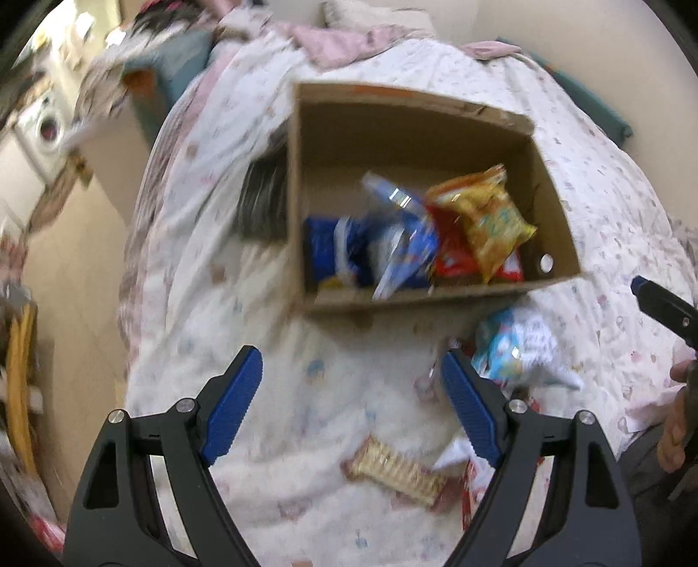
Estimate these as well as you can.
For this image, determine the depth of pixel (174,298). Answer in a sentence.
Answer: The distance between the lens and pixel (174,298) is 24.7 cm.
Find the depth of pixel (227,182). Answer in a sentence.
Answer: Looking through the camera, pixel (227,182) is about 31.6 cm away.
What's the depth to pixel (210,187)? Answer in a sentence.
Answer: From the lens, pixel (210,187) is about 30.4 cm away.
the camera and pixel (263,203) less than 35 cm apart?
Answer: Yep.
How far into the scene is pixel (220,414), counting from the camera? Answer in a sentence.
Answer: Along the camera's viewing axis, pixel (220,414) is 6.9 cm out.
Pixel (530,234): more than 40 cm from the lens or not?
Answer: Nope.
Let me check the distance from pixel (198,241) to pixel (210,187). Answer in a sentence.
Answer: The actual distance between pixel (198,241) and pixel (210,187) is close to 8.2 cm.
